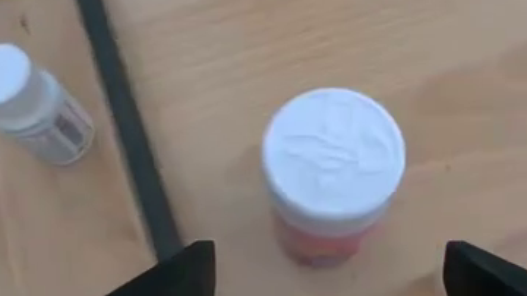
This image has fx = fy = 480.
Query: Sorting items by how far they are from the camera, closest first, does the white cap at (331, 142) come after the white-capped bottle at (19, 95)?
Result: No
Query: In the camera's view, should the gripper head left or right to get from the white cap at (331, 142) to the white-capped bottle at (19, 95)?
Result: Left
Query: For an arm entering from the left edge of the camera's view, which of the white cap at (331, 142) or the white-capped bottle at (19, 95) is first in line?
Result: The white-capped bottle
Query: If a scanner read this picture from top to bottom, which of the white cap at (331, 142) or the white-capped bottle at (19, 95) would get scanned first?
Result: The white-capped bottle
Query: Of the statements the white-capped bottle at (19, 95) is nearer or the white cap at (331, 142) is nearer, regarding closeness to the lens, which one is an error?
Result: The white-capped bottle is nearer
